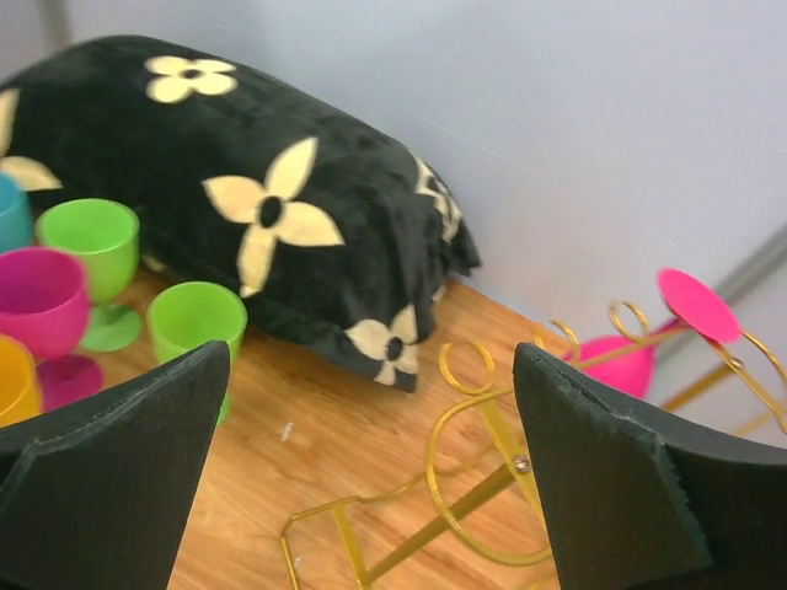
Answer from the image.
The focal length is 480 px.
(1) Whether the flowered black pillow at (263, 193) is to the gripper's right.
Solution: No
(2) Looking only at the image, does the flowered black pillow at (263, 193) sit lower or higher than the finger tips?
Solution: Higher
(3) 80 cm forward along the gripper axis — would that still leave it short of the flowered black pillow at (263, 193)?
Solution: No
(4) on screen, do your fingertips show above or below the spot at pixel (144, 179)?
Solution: Below
